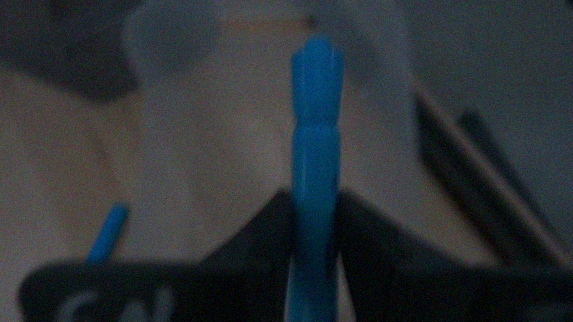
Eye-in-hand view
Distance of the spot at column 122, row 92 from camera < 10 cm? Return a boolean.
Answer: false
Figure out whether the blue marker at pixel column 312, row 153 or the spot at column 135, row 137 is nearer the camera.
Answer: the blue marker at pixel column 312, row 153
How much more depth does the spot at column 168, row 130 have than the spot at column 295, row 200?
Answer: 12 cm
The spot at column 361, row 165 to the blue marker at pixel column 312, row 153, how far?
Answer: 12 cm
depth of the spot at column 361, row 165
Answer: 20 cm
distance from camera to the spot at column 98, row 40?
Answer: 17 cm
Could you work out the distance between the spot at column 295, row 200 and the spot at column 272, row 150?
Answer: 12 cm
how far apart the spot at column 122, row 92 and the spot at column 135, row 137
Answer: 4 cm
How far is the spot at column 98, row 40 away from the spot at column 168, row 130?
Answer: 7 cm
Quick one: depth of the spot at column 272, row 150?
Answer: 21 cm
